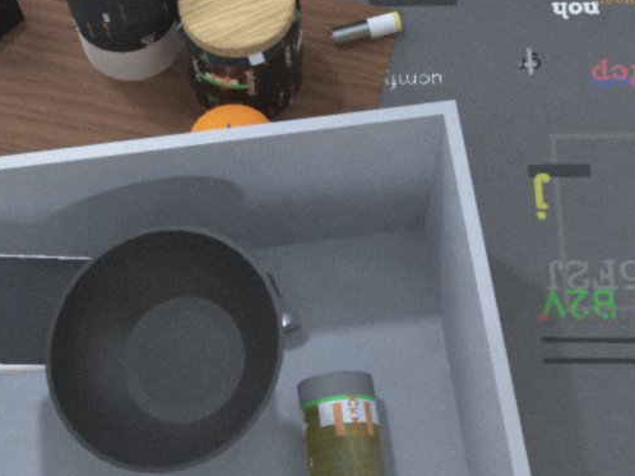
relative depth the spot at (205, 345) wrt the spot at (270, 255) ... -6 inches
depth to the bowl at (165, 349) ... 27 inches
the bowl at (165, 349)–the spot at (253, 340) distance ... 2 inches
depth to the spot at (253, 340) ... 26 inches
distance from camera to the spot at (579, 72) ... 35 inches
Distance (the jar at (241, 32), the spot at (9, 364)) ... 10 inches
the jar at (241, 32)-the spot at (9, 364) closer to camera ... The spot at (9, 364)
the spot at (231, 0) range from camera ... 31 inches
